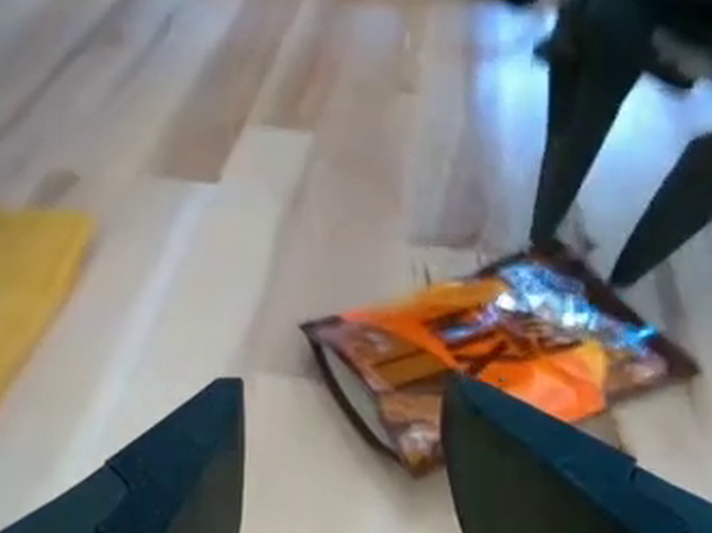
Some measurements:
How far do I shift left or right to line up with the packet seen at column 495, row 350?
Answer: Around 0.070 m right.
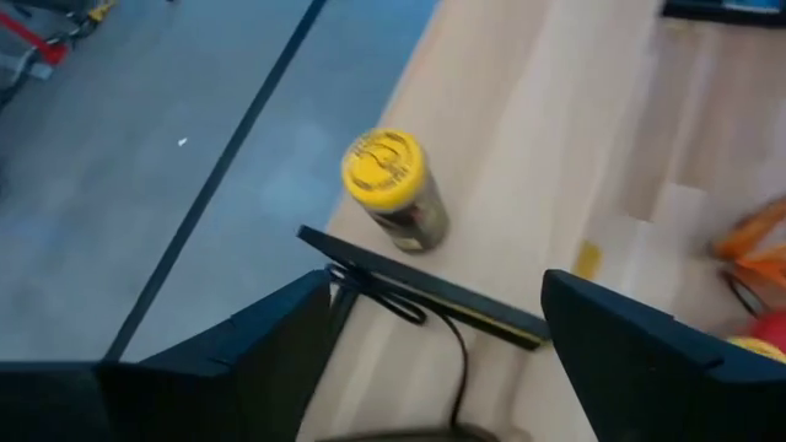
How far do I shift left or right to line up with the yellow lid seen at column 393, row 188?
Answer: Around 0.012 m left.
